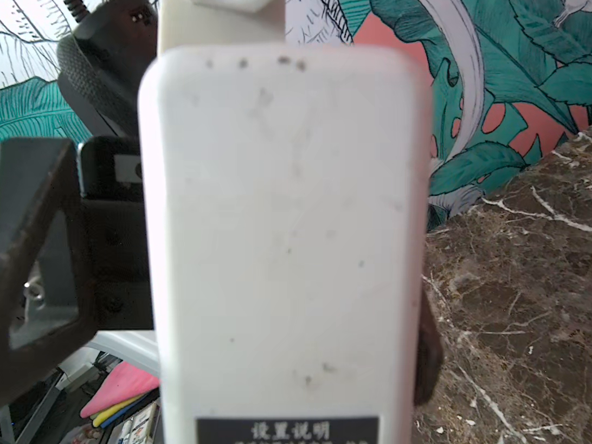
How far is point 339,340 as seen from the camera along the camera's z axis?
68 millimetres

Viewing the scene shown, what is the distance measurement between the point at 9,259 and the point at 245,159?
59 mm

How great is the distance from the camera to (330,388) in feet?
0.23

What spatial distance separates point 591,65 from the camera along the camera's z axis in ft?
2.09

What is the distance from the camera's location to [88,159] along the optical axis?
0.13 meters

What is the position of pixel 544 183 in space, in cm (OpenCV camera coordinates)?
(36.5, -4.9, 56.4)

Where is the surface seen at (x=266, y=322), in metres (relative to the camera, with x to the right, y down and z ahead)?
(-0.006, 0.018, 0.067)

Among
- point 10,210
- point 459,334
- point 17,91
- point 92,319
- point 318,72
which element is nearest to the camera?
point 318,72

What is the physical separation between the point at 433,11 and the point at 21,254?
64.2 centimetres

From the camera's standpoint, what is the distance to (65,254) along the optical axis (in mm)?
114

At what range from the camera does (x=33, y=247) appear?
8.9 centimetres

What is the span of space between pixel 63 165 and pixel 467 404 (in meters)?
0.41

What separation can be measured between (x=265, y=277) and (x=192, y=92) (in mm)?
32

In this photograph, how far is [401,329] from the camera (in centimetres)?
6.8

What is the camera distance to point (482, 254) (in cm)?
52.4

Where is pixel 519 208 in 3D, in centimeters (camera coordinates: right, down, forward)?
(32.6, -1.5, 55.2)

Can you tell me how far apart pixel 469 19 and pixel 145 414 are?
0.88 meters

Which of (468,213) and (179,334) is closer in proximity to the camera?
(179,334)

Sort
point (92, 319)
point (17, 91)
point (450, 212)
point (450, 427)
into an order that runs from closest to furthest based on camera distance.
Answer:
point (92, 319) < point (450, 427) < point (17, 91) < point (450, 212)

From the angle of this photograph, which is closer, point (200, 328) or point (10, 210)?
point (200, 328)

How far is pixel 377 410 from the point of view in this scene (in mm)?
69

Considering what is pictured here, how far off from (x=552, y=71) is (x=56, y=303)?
755mm

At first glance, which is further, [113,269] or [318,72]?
[113,269]
